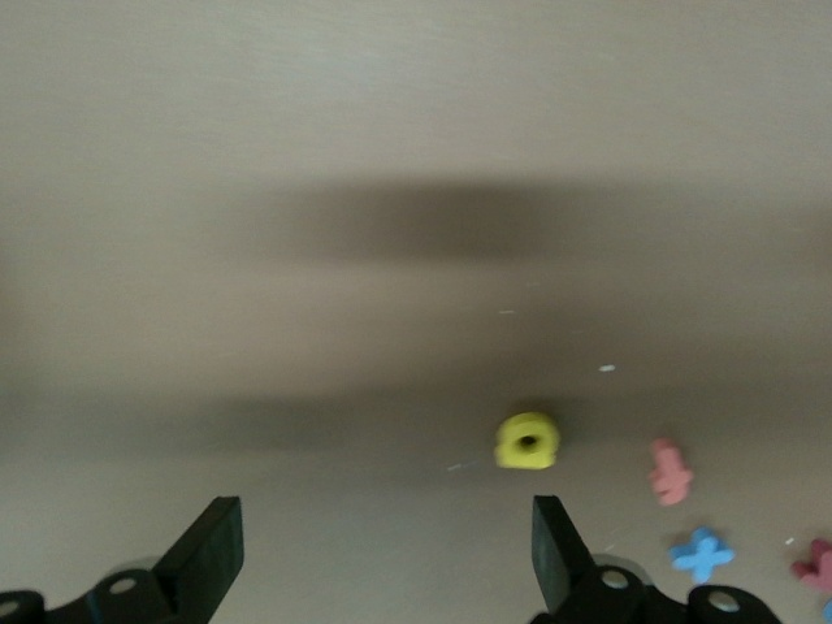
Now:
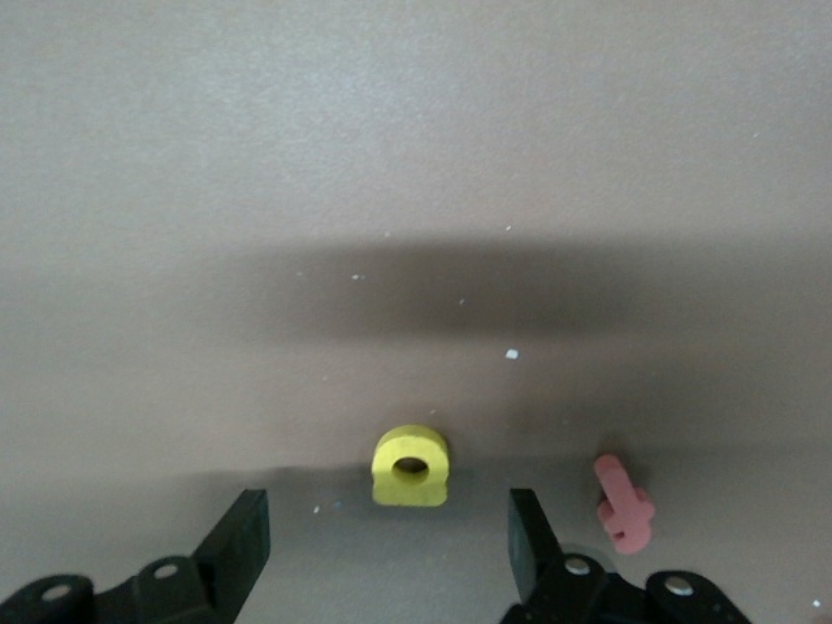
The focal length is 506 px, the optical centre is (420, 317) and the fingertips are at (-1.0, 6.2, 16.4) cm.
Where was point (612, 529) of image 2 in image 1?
[658, 489]
